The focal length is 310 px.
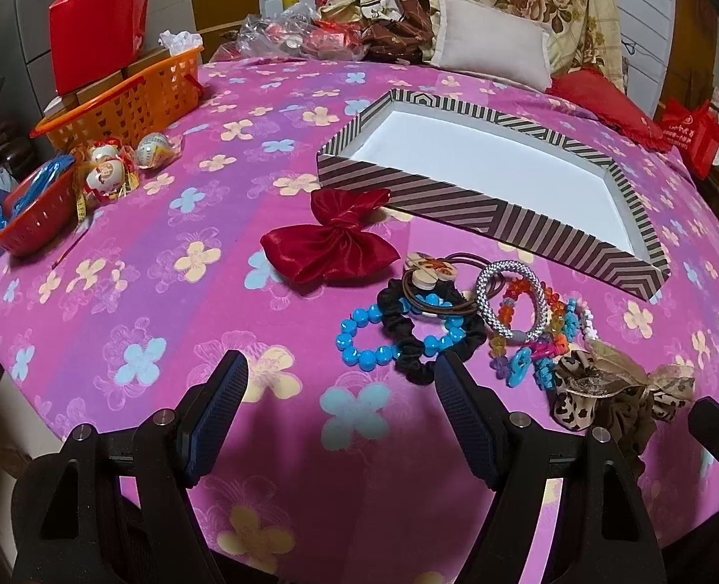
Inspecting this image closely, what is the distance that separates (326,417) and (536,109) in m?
0.639

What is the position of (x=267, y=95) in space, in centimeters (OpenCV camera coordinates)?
(-15.7, -34.4, 44.4)

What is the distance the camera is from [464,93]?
0.429 m

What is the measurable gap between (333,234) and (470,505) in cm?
18.1

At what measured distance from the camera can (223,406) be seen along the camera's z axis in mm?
87

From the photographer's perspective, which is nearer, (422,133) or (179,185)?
(179,185)

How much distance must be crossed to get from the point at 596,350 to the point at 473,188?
0.591 ft

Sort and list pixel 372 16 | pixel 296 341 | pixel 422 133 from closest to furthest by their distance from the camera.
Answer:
pixel 296 341, pixel 422 133, pixel 372 16

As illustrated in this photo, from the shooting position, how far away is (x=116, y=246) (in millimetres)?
220

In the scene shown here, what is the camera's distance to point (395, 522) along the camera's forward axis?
0.378 ft

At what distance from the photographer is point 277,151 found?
30.9cm

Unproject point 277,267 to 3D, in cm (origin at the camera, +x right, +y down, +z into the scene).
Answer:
(-4.8, -1.4, 17.9)

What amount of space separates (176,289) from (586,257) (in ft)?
1.023

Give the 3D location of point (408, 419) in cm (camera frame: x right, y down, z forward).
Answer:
(2.6, 6.5, 14.8)

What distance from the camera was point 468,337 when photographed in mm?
167

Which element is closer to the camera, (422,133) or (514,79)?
(422,133)

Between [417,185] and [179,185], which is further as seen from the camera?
[179,185]

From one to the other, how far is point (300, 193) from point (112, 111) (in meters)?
0.312

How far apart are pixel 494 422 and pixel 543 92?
1.042 m

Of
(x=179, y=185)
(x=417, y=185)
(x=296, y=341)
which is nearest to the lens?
(x=296, y=341)

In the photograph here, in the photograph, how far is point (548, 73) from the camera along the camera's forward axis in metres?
0.679

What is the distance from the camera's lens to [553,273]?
20.9 centimetres

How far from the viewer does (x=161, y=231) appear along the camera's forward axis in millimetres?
231
